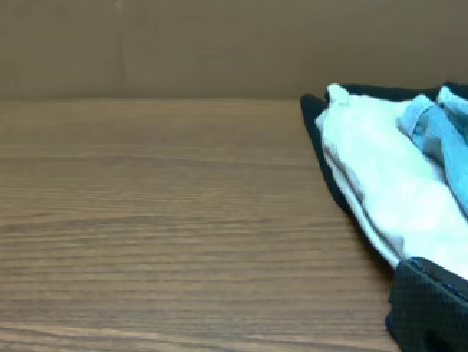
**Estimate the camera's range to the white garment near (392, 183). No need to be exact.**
0.37 m

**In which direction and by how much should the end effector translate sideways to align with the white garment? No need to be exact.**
0.17 m right

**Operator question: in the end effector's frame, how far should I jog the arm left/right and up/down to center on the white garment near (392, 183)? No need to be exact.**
0.17 m right, then 0.13 m down

